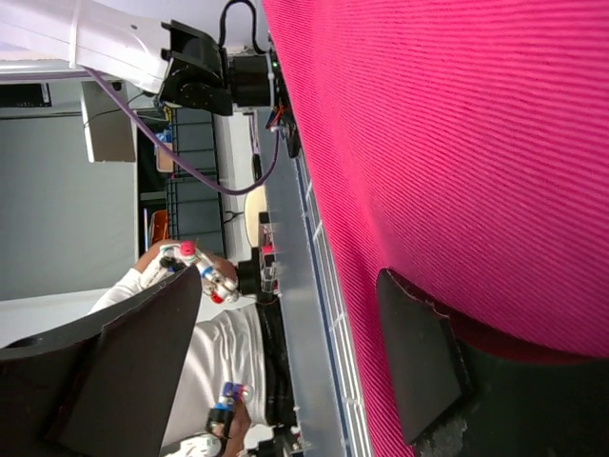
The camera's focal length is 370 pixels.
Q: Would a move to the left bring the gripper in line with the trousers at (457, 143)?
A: No
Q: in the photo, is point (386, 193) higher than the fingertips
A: Yes
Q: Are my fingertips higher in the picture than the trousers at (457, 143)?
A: No
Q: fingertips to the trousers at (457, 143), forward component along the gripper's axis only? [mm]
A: 8 millimeters
